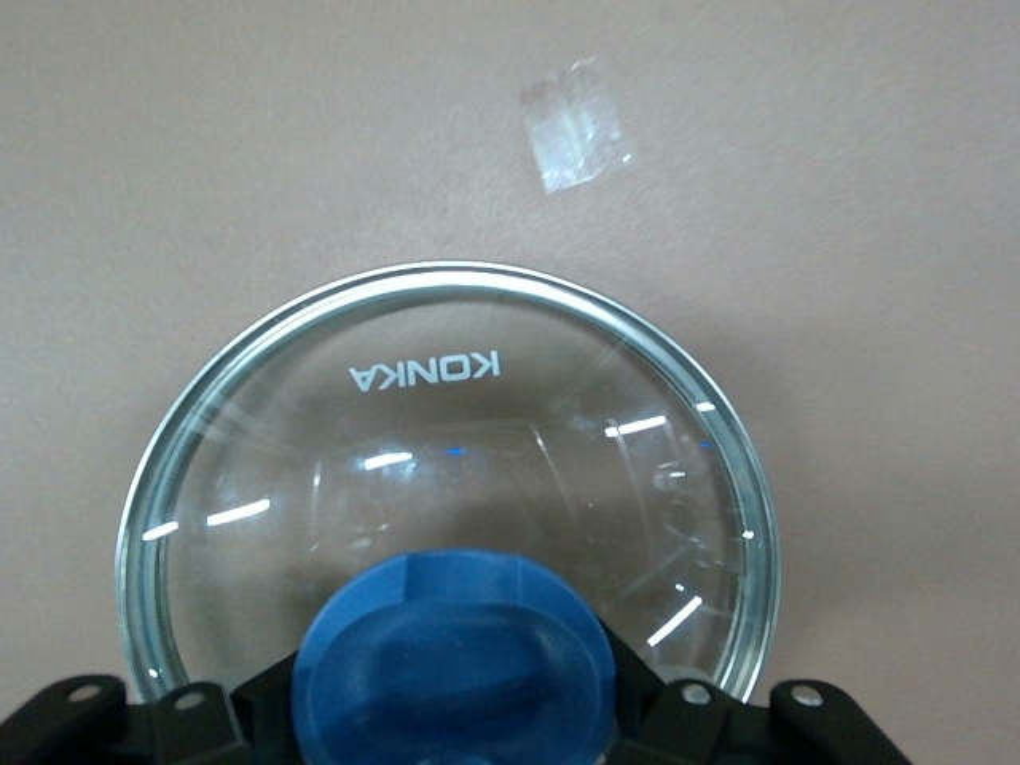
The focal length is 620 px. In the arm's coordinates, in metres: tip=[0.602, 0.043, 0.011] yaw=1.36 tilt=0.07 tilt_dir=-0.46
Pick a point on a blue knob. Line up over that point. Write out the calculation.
Blue knob: at (459, 651)
Where the gripper would land: (480, 592)
Error right in the image ~ 0.001 m
Error up in the image ~ 0.020 m (as if seen from straight overhead; perspective puts the point's pixel below the landing spot)
Image right, in the arm's axes = (cos(yaw), sin(yaw)) = (cos(1.36), sin(1.36)) = (0.209, 0.978)
Image up, in the arm's axes = (-sin(yaw), cos(yaw)) = (-0.978, 0.209)
Move = error right * image right + error up * image up = 0.001 * (0.209, 0.978) + 0.020 * (-0.978, 0.209) = (-0.019, 0.005) m
Target = tip + move = (0.602, 0.043) + (-0.019, 0.005) = (0.583, 0.048) m
Distance to move = sqrt((-0.019)**2 + 0.005**2) = 0.01965 m
Lined up to begin with (within 0.02 m)? 0.01965 < 0.02, so yes
